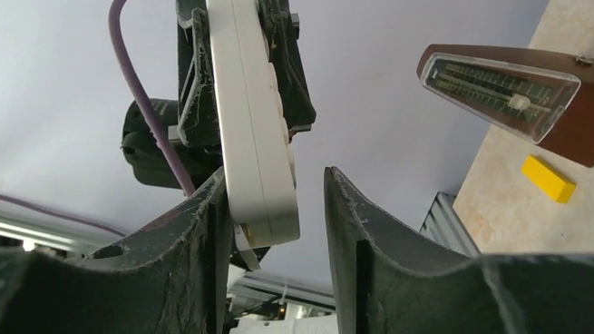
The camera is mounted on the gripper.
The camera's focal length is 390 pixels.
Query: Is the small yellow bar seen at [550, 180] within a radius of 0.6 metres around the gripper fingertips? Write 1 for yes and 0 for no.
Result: 1
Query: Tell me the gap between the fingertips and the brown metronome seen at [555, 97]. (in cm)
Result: approx 35.5 centimetres
